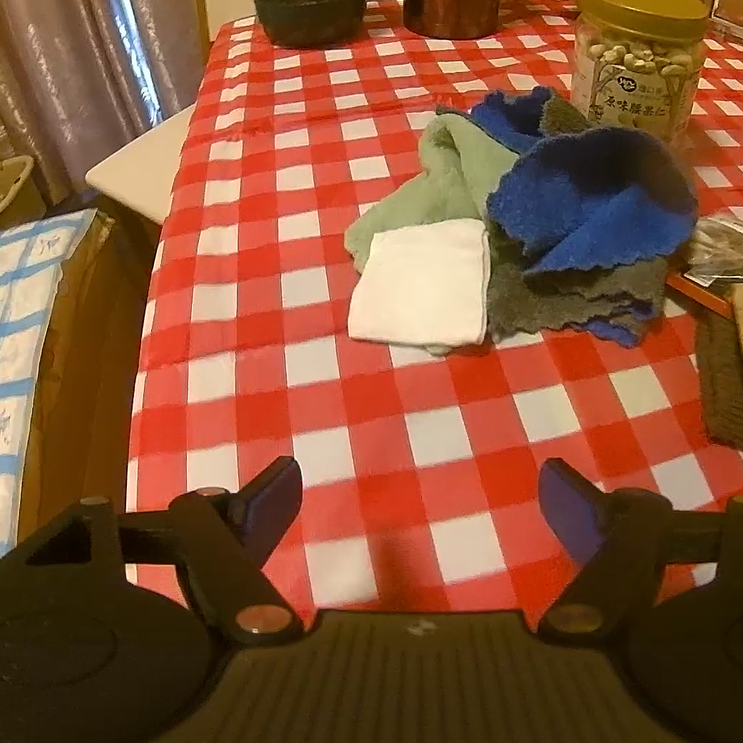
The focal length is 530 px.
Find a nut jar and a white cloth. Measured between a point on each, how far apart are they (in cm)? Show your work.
Nut jar: pixel (638, 58), depth ≈ 30.0 cm
White cloth: pixel (420, 293), depth ≈ 28.2 cm
Gap in the image plane ≈ 22.0 cm
Depth gap = 30.0 - 28.2 = 1.8 cm
Distance = √(gap in the image plane² + depth gap²) = √(22.0² + 1.8²) = 22.1 cm
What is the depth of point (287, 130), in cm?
40.7
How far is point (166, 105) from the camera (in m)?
1.434
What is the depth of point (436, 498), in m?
0.229
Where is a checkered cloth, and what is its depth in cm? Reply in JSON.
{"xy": [420, 453], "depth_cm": 24.2}
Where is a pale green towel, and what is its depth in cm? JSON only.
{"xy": [463, 160], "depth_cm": 29.2}
